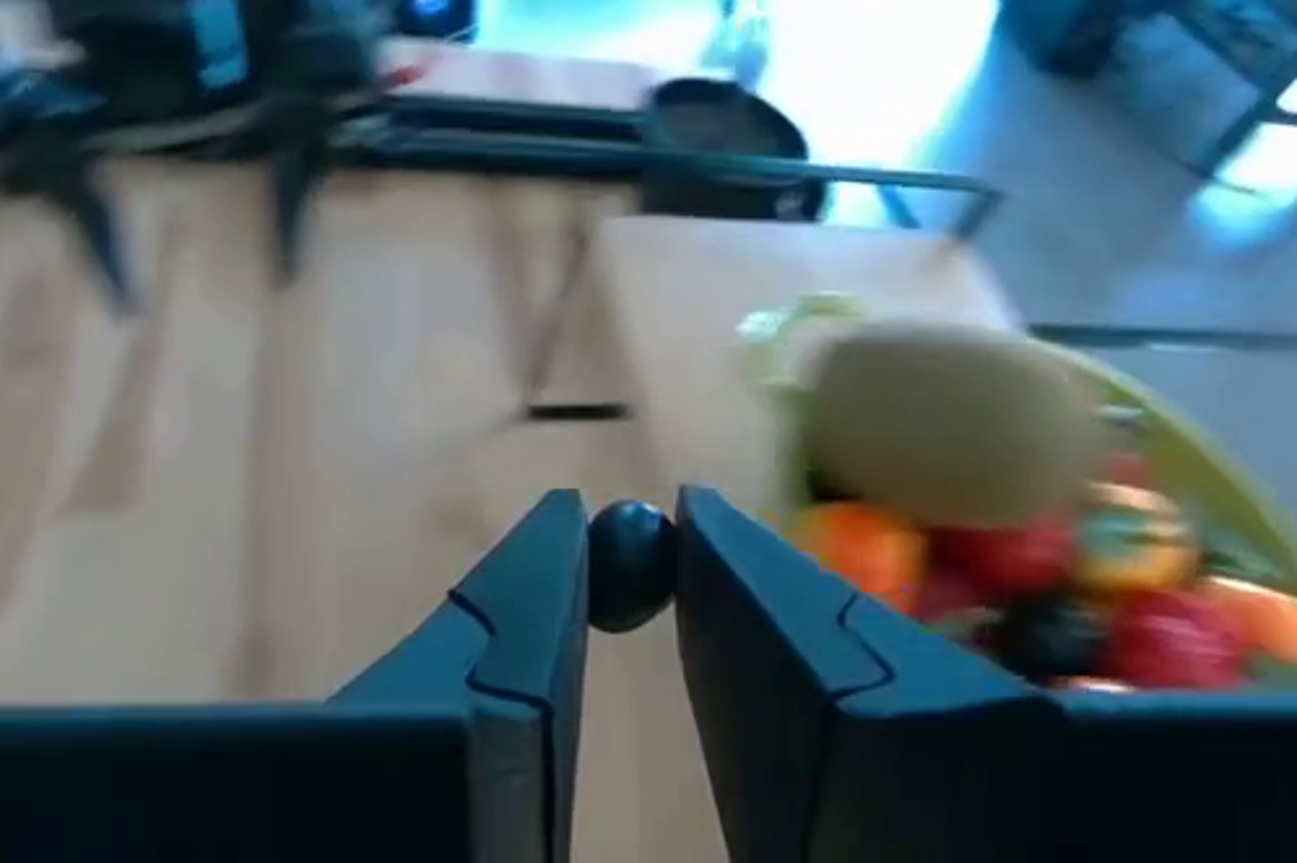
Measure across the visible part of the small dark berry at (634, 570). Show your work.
Physical size ~ 1.7 cm
Edges: (634, 500), (634, 630)
Size in the image = 630 - 500 = 130 px
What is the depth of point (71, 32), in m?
0.307
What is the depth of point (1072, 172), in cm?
256.8
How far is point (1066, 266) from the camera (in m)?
2.216
